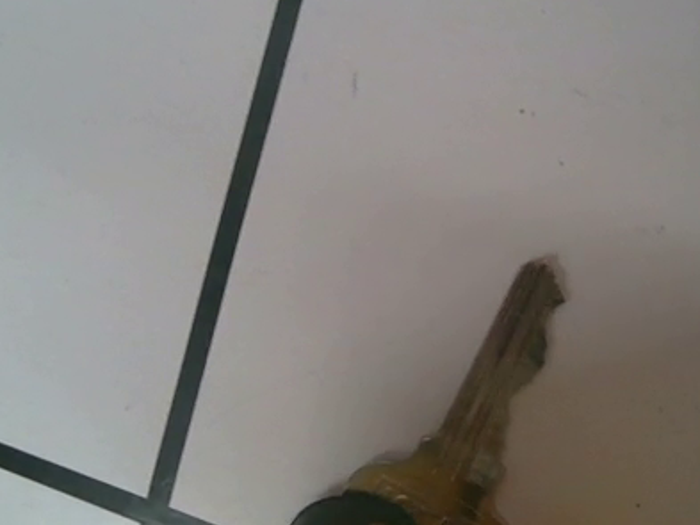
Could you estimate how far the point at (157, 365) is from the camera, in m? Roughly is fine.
About 0.11 m.
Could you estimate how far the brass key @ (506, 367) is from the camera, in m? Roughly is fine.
About 0.09 m.
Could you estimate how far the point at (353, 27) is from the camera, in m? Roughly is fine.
About 0.10 m.
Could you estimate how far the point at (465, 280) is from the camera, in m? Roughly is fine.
About 0.10 m.
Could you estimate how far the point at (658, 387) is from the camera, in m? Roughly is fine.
About 0.09 m.
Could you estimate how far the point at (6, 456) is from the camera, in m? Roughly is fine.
About 0.12 m.
